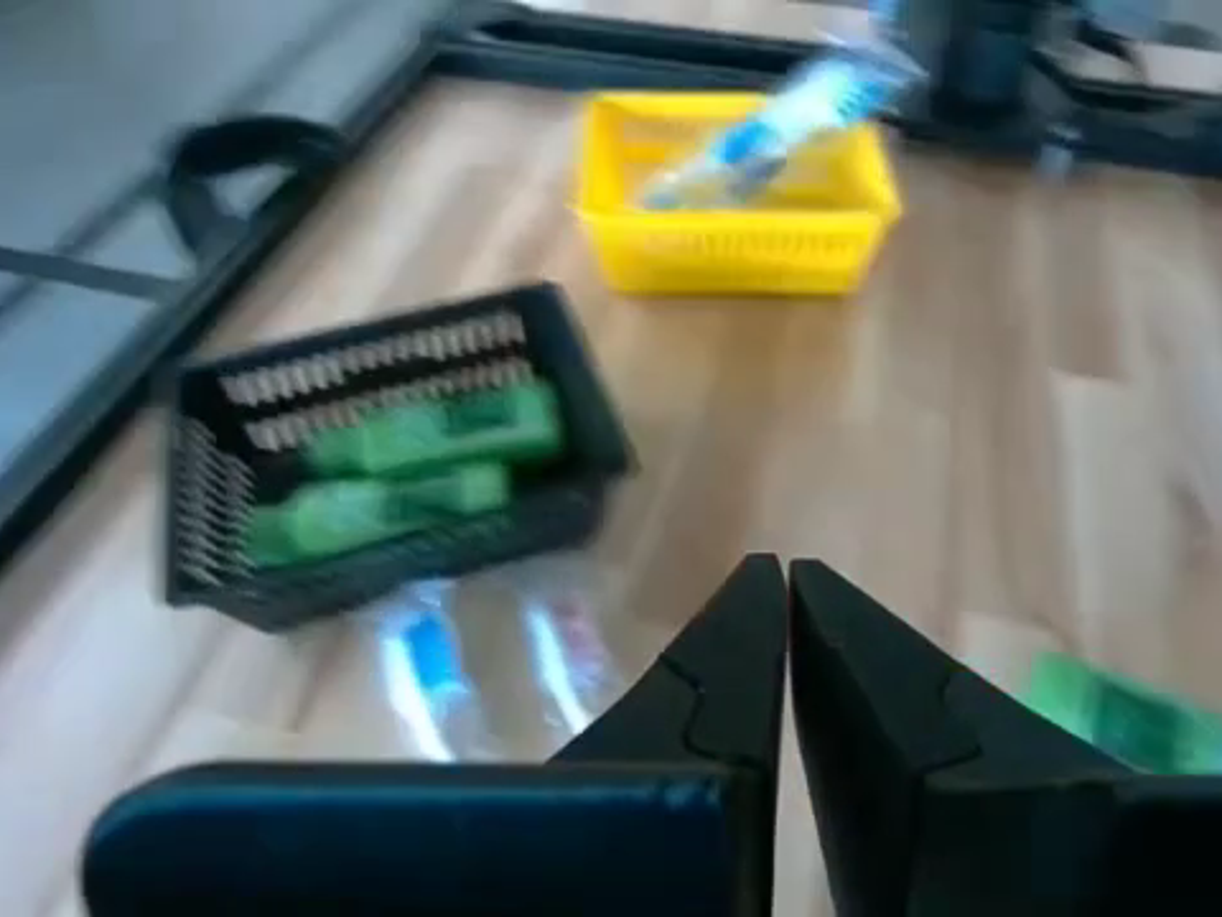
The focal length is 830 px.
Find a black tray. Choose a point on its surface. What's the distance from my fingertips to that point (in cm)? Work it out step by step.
Where the fingertips would meet: pixel (787, 610), depth ≈ 11.0 cm
Black tray: pixel (266, 396), depth ≈ 33.2 cm
Ahead = object depth - fingertip depth = 33.2 - 11.0 = 22.2 cm
Right of the fingertips ≈ -19.0 cm
Down from the fingertips ≈ -4.7 cm
Distance = √(ahead² + right² + down²) = √(22.2² + (-19.0)² + (-4.7)²) = 29.6 cm
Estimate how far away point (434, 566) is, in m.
0.30
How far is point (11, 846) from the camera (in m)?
0.26
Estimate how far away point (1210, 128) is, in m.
0.50
